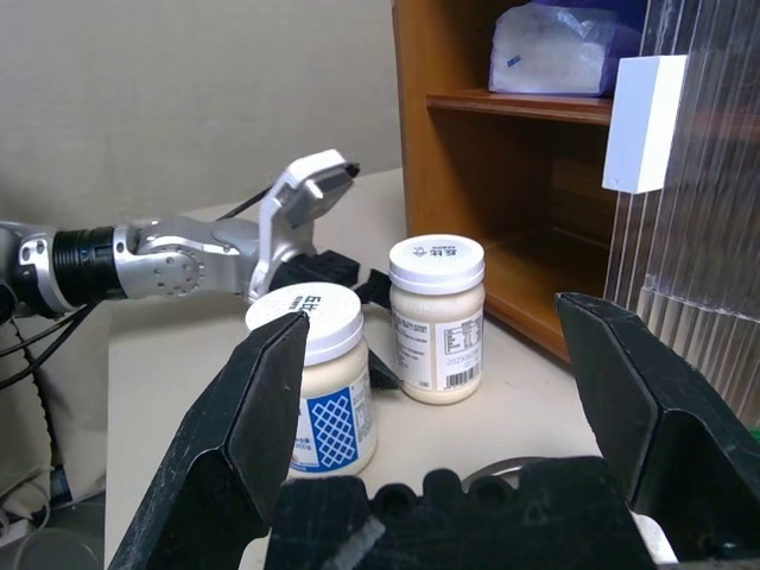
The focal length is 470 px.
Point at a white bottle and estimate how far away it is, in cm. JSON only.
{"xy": [436, 273], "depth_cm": 24.2}
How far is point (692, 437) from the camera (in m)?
0.065
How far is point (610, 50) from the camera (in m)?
0.257
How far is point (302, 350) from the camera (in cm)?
10.6
